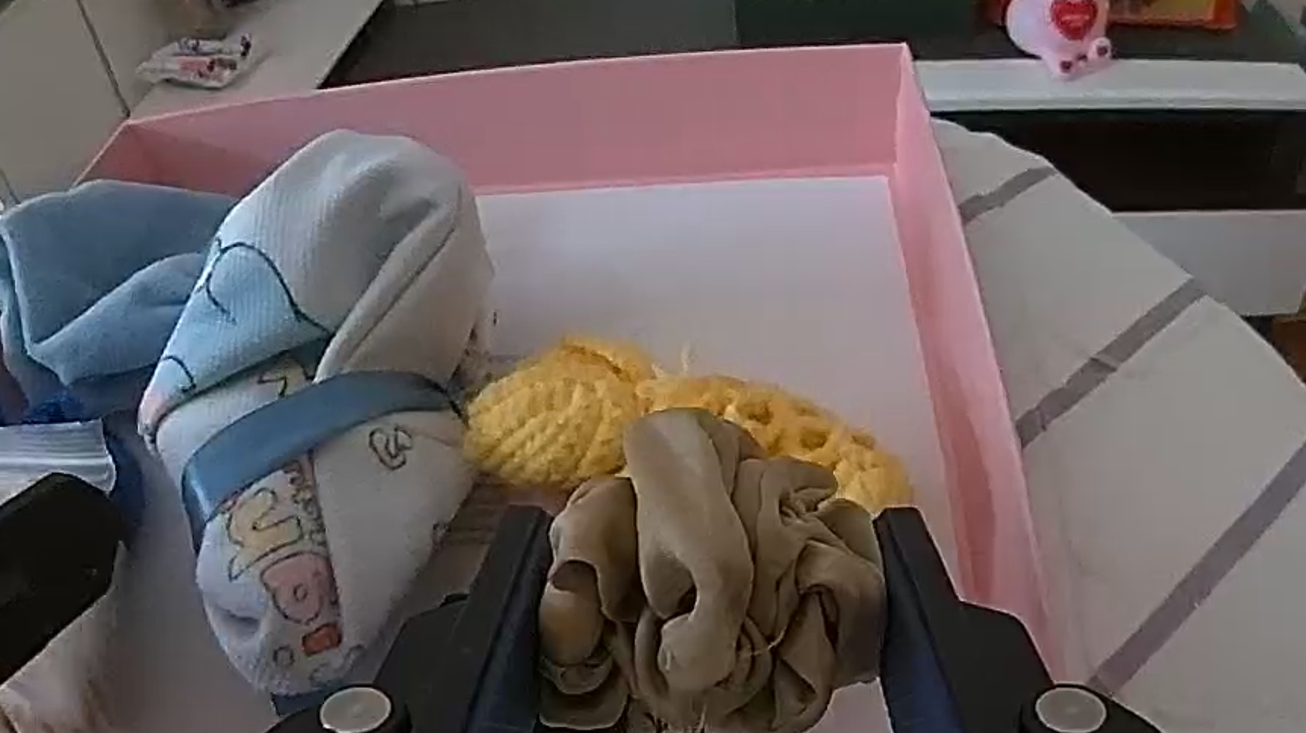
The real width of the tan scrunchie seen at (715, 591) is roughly four centimetres.
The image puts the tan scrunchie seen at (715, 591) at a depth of ten centimetres.
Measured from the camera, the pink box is thirty centimetres away.
